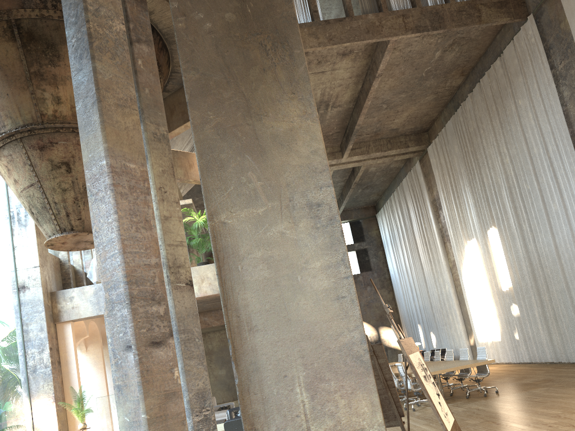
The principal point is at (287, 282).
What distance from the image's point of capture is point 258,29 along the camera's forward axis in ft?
14.4

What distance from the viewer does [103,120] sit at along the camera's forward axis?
3359 mm

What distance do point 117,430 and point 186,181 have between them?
38301mm

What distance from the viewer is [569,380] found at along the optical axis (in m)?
10.5

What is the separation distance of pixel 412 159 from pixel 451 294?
6.37 m

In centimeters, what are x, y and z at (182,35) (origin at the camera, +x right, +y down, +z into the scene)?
(-92, -217, 433)

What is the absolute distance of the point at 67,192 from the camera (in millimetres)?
6315

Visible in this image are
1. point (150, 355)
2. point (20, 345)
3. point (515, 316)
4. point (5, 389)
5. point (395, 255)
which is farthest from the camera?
point (5, 389)

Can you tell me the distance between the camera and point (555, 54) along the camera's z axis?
11819mm

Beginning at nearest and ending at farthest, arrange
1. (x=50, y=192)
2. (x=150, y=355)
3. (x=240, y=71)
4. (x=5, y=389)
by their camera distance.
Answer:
(x=150, y=355) < (x=240, y=71) < (x=50, y=192) < (x=5, y=389)

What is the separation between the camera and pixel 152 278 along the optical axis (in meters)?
3.34

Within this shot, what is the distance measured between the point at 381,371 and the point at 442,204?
14724mm

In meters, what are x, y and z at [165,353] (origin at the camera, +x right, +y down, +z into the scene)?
(-0.81, 0.47, 3.26)

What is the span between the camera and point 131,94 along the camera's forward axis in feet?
11.8

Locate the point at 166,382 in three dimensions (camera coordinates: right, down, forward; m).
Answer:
(-0.79, 0.65, 3.22)

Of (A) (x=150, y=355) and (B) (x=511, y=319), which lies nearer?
(A) (x=150, y=355)

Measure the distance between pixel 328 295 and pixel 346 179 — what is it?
20.2 meters

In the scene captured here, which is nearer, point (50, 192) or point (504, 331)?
point (50, 192)

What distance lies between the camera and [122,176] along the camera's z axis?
3.36 metres

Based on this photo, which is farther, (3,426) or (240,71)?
(3,426)

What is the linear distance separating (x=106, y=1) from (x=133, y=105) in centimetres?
81

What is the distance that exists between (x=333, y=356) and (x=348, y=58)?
39.2 ft

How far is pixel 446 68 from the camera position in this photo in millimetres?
15215
